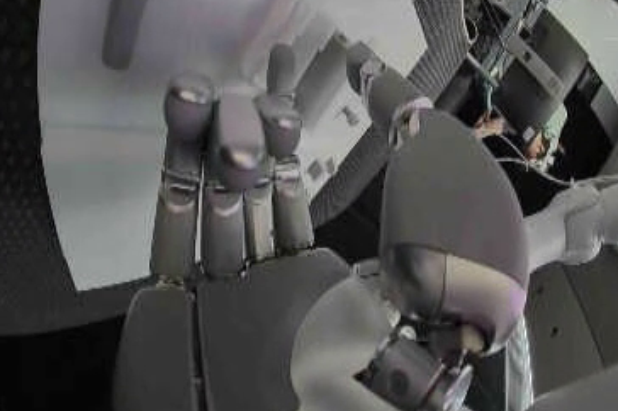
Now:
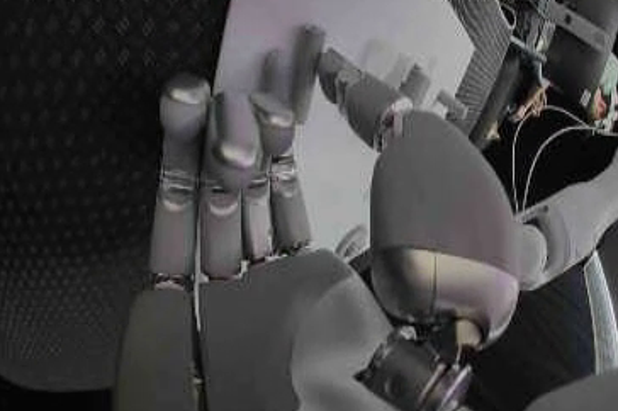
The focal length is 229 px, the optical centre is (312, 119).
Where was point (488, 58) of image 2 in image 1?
[440, 65]
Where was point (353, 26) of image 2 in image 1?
out of view
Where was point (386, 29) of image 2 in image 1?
out of view
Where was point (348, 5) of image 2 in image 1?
out of view
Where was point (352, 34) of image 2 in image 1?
out of view
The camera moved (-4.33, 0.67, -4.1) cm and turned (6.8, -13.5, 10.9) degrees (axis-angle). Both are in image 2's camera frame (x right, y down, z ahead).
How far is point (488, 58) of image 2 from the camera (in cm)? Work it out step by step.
In image 1: (440, 65)
Lens distortion: too large to triangulate
Estimated depth: about 42.1 cm
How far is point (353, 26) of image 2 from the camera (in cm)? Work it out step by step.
In image 1: out of view, so can't triangulate
Estimated depth: about 15.7 cm
